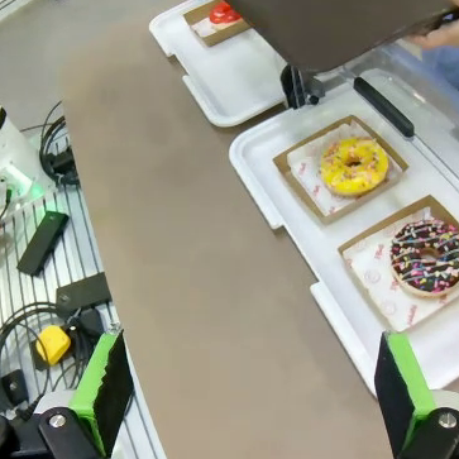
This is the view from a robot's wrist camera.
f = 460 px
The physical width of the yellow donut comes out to 91 mm.
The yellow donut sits 611 mm from the camera.
